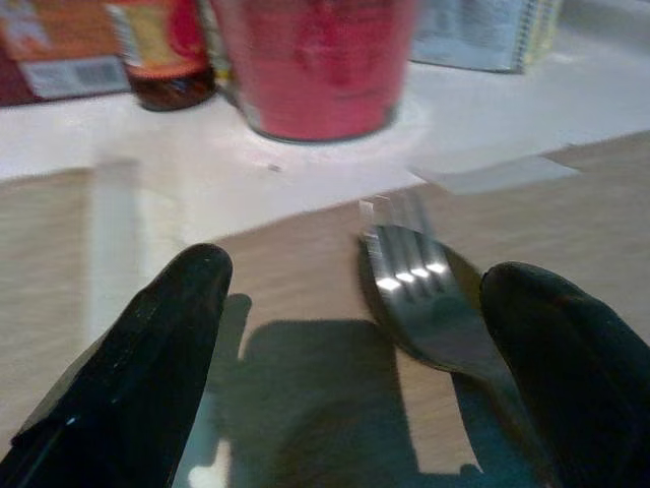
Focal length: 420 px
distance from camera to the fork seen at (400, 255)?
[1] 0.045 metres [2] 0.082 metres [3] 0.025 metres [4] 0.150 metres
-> 4
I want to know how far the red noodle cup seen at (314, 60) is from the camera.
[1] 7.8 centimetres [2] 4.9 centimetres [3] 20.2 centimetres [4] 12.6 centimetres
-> 3
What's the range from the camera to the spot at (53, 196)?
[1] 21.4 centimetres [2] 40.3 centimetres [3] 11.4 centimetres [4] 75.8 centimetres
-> 1
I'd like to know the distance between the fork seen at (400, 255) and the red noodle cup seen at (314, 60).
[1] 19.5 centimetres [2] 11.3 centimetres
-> 2
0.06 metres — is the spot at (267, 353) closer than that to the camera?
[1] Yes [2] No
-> 2
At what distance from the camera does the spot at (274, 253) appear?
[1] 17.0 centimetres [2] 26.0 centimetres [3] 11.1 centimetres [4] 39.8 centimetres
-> 1
